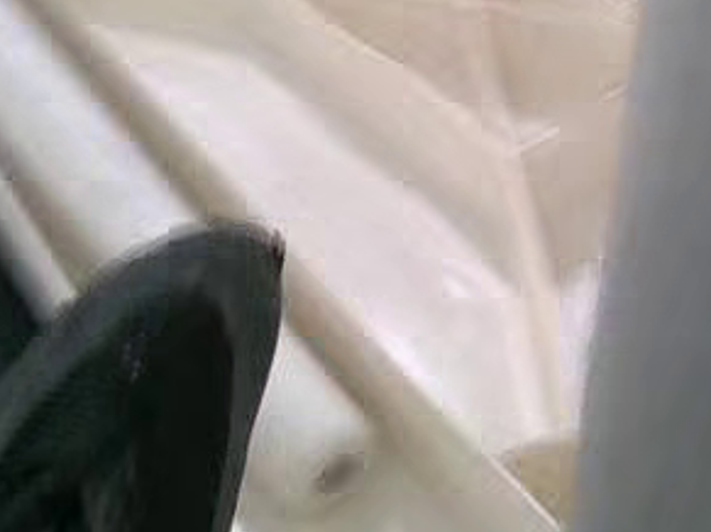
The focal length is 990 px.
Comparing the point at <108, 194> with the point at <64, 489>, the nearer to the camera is the point at <64, 489>.
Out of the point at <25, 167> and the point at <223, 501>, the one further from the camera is the point at <25, 167>.
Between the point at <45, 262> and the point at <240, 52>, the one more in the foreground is the point at <45, 262>.
